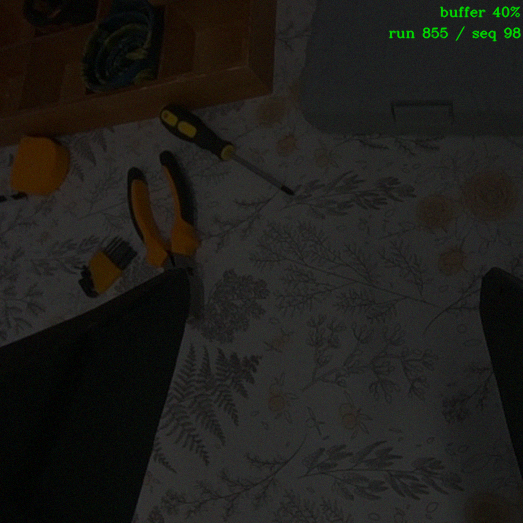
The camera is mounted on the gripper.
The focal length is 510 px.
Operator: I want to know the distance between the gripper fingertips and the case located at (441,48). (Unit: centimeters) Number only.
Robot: 26.5
